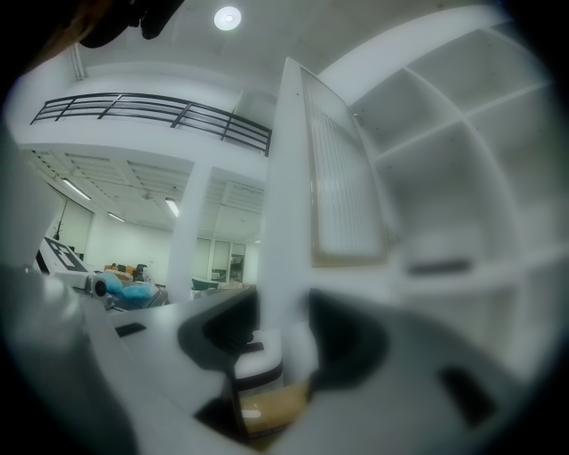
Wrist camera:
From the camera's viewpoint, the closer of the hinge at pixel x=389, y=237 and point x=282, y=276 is point x=282, y=276.
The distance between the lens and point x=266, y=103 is 2560 millimetres.
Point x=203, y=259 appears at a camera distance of 5170 millimetres.
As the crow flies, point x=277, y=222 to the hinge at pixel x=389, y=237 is 274 millimetres.
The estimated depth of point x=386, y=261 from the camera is 192 millimetres.
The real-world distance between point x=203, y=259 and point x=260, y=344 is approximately 5790 millimetres.
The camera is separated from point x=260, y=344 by 558 millimetres.
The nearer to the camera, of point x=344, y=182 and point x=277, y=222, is point x=277, y=222.
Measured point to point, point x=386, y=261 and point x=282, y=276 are 197 millimetres apart.
